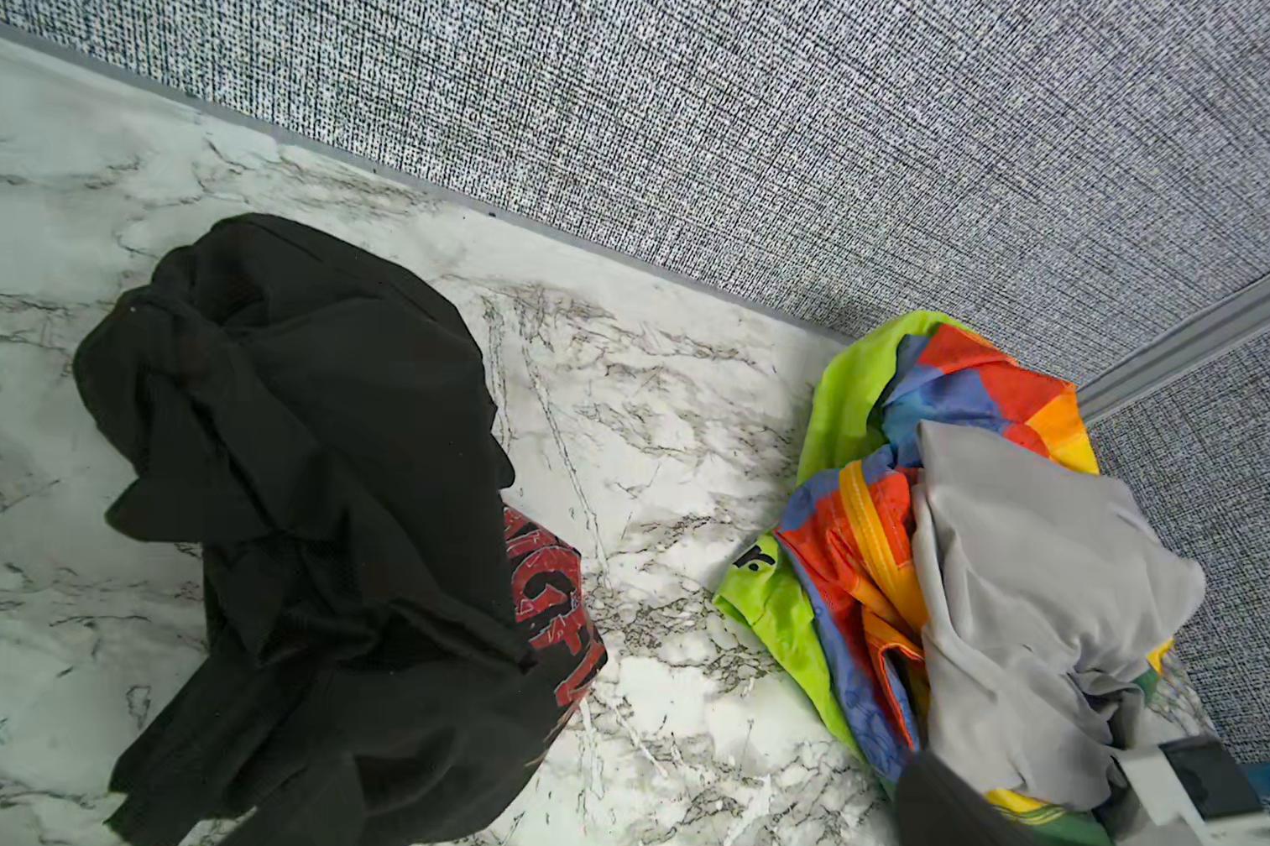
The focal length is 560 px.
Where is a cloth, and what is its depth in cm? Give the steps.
Location: (1059, 592)
Edge pixels: (1009, 788), (1069, 470)
Apparent size = sqrt((1069 - 1009)^2 + (788 - 470)^2) = 324 px
Physical size ≈ 18.9 cm
Distance = focal length * physical size / apparent size = 560 * 18.9 / 324 = 32.7 cm
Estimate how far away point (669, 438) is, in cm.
42.1
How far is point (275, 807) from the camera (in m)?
0.083
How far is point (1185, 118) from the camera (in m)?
0.480
